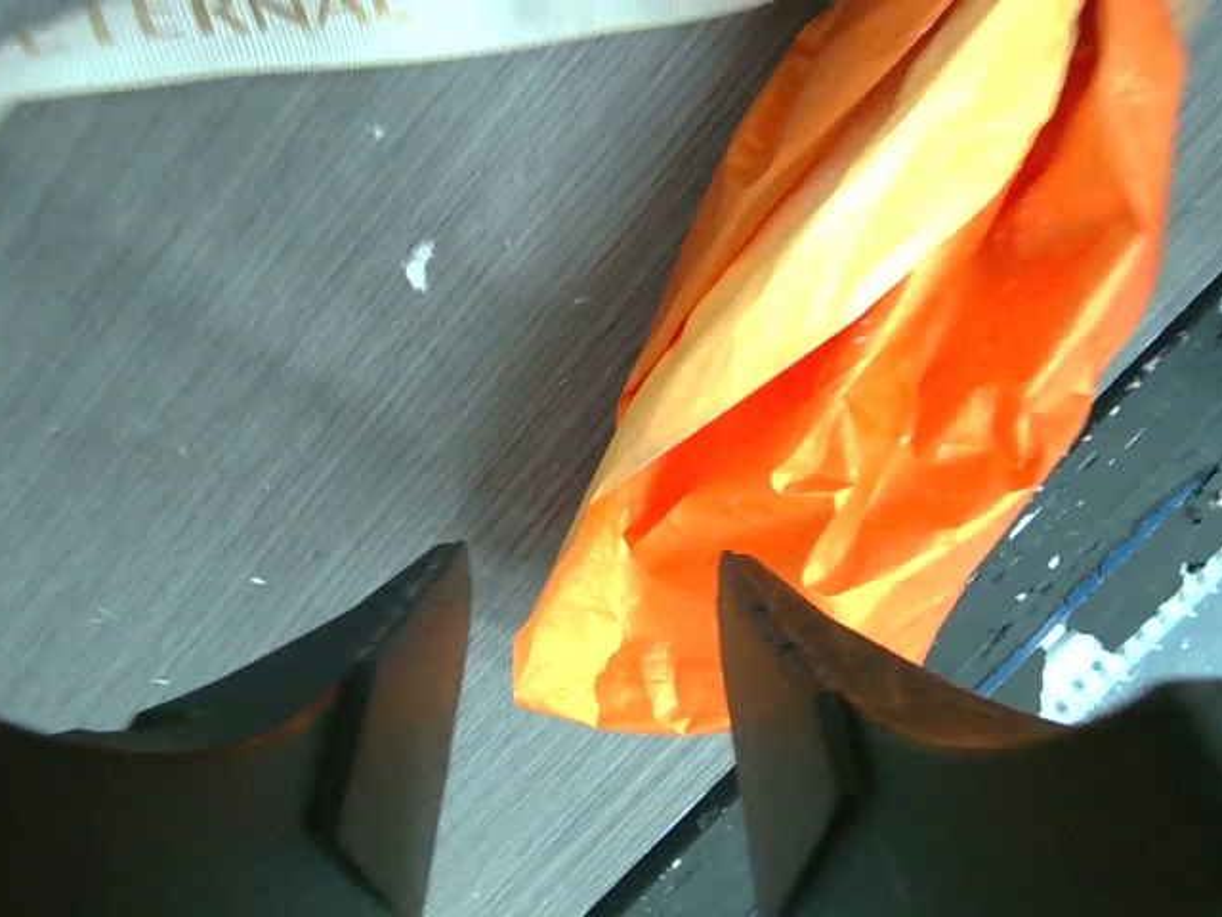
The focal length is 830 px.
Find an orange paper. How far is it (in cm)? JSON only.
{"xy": [911, 287], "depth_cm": 15.0}
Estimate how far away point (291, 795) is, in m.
0.066
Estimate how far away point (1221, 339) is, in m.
0.274
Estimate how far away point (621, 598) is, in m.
0.195
